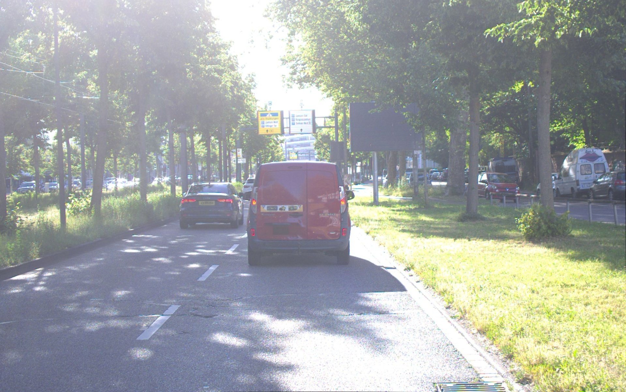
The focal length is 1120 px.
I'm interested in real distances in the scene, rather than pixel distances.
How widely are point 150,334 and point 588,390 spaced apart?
4908mm

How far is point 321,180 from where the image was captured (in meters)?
18.1

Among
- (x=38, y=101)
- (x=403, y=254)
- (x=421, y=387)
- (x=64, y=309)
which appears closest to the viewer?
(x=421, y=387)

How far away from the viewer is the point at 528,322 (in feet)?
34.6

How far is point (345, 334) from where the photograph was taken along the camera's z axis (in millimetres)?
11048

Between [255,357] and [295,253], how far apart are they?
8.39m

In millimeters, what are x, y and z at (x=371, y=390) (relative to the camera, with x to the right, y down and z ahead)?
(445, 1438, 8177)

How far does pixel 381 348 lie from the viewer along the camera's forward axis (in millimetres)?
10167

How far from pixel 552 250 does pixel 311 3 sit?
4167cm

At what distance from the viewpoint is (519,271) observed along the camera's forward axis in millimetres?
15607

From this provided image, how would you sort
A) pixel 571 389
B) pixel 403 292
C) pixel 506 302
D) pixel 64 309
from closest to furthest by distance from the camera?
pixel 571 389 → pixel 506 302 → pixel 64 309 → pixel 403 292

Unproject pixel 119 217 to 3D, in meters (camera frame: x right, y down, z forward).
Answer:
(-5.05, 0.67, 29.43)

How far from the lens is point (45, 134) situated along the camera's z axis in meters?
72.2

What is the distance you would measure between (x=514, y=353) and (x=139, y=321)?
4.57m

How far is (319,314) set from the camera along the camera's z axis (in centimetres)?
1263

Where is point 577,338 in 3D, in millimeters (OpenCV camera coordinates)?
(2279, 1244, 9561)

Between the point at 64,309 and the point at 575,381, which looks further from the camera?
the point at 64,309

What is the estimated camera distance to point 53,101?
69.1m

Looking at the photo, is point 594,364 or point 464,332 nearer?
point 594,364

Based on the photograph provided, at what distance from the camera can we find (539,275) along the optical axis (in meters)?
14.9

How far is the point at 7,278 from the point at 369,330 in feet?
24.2

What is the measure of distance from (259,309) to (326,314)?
979 mm

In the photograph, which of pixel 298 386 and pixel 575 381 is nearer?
pixel 575 381
